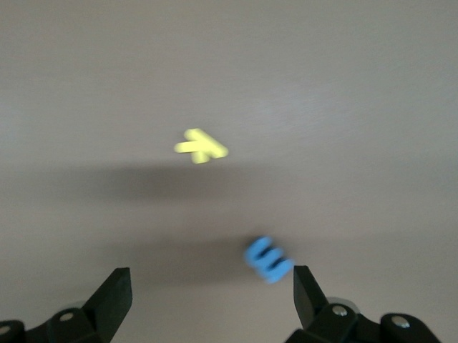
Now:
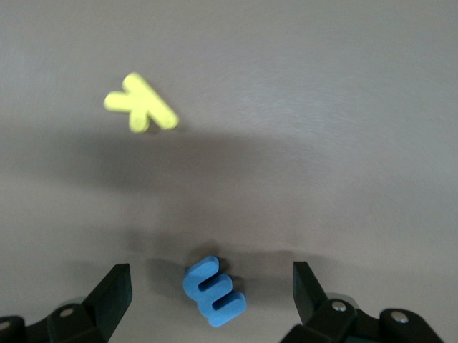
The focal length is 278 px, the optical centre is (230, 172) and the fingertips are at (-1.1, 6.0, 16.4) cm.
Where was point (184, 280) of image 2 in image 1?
[245, 254]
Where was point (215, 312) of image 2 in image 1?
[269, 274]
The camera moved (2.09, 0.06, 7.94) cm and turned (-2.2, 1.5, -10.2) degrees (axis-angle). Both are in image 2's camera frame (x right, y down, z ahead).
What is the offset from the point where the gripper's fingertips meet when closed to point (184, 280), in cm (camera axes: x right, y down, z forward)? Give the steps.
In image 1: (245, 254)
Lens distortion: small
With the camera's turn undone = (245, 254) rotated by (2.2, -1.5, 10.2) degrees = (224, 243)
Parallax in x = 224 − 184 = 40 px
Pixels from centre = 224 − 230 = -6 px
Depth = (focal length × move right − pixels from centre × move ahead) ÷ parallax = (278 × 2.09 − (-6) × 7.94) ÷ 40 = (581.02 − (-47.64)) ÷ 40 = 628.66 ÷ 40 = 15.7 cm
Right of the camera = (x − centre x) × depth ÷ focal length = (184 − 230) × 15.7 ÷ 278 = -2.6 cm
Down from the camera = (y − centre y) × depth ÷ focal length = (280 − 172) × 15.7 ÷ 278 = 6.1 cm
Offset = (right, down, depth) − fingertips = (-2.6, 6.1, 15.7) − (-1.1, 6.0, 16.4) = (-1.5, 0.1, -0.7) cm
Is that point where the fingertips would close? yes
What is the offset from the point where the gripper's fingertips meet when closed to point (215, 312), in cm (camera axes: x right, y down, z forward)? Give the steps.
In image 1: (269, 274)
Lens distortion: small
With the camera's turn undone = (269, 274) rotated by (2.2, -1.5, 10.2) degrees = (244, 266)
Parallax in y = 266 − 312 = -46 px
Pixels from centre = 266 − 172 = 94 px
Depth = (focal length × move down − pixels from centre × move ahead) ÷ parallax = (278 × 0.06 − 94 × 7.94) ÷ (-46) = (16.68 − 746.36) ÷ (-46) = -729.68 ÷ (-46) = 15.9 cm
Right of the camera = (x − centre x) × depth ÷ focal length = (215 − 230) × 15.9 ÷ 278 = -0.9 cm
Down from the camera = (y − centre y) × depth ÷ focal length = (312 − 172) × 15.9 ÷ 278 = 8.0 cm
Offset = (right, down, depth) − fingertips = (-0.9, 8.0, 15.9) − (-1.1, 6.0, 16.4) = (0.2, 2.0, -0.5) cm
Is that point where the fingertips would close? no
